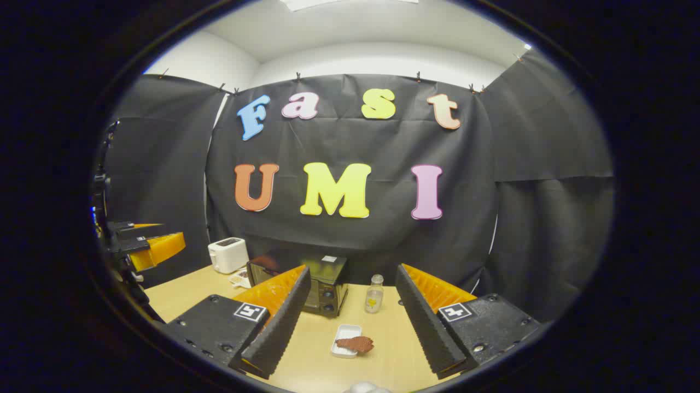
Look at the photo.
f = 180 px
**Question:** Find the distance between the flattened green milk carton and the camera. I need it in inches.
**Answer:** This photo doesn't show any flattened green milk carton.

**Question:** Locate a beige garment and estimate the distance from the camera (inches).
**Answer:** I'd need a view that shows the beige garment, and this one doesn't.

